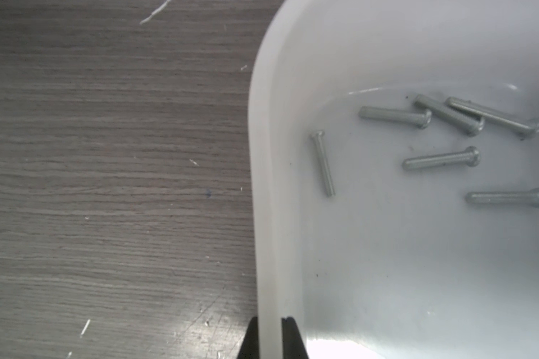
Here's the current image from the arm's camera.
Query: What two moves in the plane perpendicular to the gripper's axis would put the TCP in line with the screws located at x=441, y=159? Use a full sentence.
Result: To line the gripper up with the screws located at x=441, y=159 in its own frame, it should move 8.3cm to the right and 4.6cm up.
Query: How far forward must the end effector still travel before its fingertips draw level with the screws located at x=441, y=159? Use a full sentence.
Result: In the pointing direction, the distance still to close between the jaws and the screws located at x=441, y=159 is 5.6cm.
